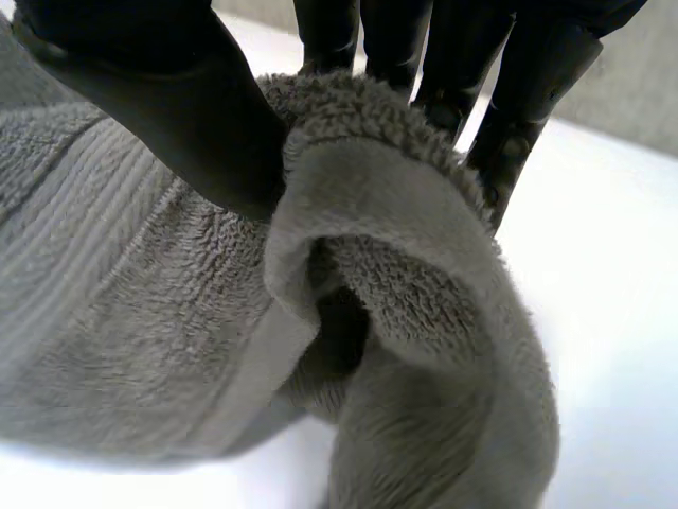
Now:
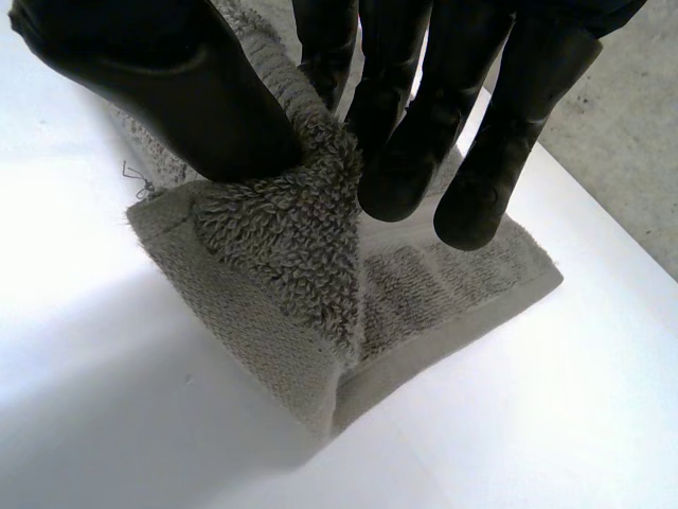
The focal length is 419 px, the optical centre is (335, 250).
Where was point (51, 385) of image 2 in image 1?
out of view
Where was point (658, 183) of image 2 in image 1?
out of view
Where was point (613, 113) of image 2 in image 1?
[640, 59]
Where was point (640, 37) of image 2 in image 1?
out of view
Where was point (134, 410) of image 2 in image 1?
out of view
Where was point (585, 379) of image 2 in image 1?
out of view
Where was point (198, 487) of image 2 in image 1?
out of view
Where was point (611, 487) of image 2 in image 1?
out of view
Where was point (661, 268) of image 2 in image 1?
out of view
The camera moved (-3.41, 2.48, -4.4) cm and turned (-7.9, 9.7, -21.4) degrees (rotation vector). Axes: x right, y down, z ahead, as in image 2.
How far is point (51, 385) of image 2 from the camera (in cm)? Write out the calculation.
Same point in image 1: out of view, so can't triangulate
Depth ≈ 13.3 cm
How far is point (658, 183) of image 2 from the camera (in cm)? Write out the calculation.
Same point in image 1: out of view, so can't triangulate
Depth ≈ 53.5 cm
